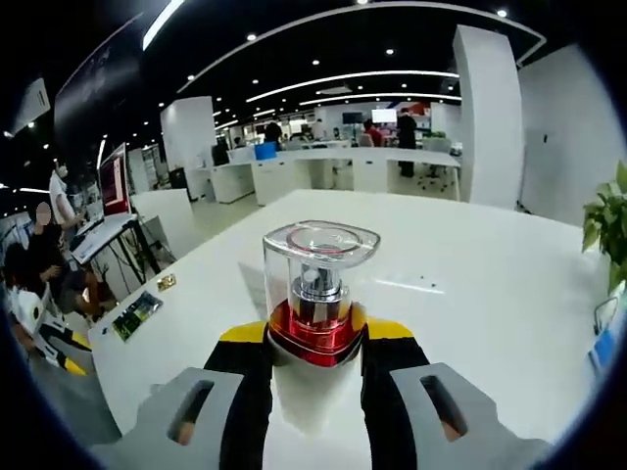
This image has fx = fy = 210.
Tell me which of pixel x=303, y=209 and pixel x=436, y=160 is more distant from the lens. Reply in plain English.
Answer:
Comparing pixel x=303, y=209 with pixel x=436, y=160, the object at greater depth is pixel x=436, y=160.
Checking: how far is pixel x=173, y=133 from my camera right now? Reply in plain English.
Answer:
The distance from the camera to pixel x=173, y=133 is 3.50 metres.
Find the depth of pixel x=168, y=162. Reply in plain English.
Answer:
Measured from the camera, pixel x=168, y=162 is 3.95 metres away.
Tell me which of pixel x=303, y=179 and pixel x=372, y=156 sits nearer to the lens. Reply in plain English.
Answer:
Between pixel x=303, y=179 and pixel x=372, y=156, the one more in the foreground is pixel x=372, y=156.
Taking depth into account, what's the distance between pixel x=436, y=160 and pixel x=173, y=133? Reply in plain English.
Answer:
In the real scene, pixel x=436, y=160 and pixel x=173, y=133 are separated by 5.01 metres, point to point.
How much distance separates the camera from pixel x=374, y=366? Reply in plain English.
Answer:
The camera is separated from pixel x=374, y=366 by 0.07 metres.
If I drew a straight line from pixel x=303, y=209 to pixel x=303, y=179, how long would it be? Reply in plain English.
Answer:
The real-world distance between pixel x=303, y=209 and pixel x=303, y=179 is approximately 2.11 metres.
